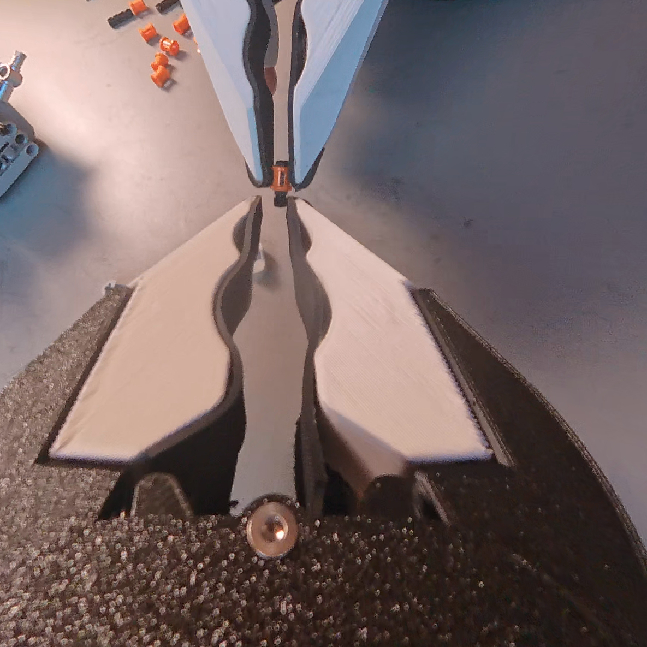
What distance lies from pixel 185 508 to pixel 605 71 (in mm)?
243

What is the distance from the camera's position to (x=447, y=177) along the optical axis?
0.189m

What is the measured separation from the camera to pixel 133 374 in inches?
2.99

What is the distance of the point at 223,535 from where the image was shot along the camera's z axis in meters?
0.055

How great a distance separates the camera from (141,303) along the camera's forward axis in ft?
0.292

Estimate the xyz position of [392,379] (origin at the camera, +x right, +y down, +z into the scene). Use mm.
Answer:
(11, 8, 80)

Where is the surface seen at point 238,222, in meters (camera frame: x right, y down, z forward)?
(-0.023, -0.028, 0.115)

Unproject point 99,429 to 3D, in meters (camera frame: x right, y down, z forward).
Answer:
(-0.035, 0.015, 0.068)

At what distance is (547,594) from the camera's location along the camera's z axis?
0.181 feet

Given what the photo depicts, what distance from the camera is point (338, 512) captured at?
161 mm

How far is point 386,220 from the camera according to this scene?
0.185 m

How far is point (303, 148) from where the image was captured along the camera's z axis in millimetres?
129

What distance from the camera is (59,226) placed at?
0.192m
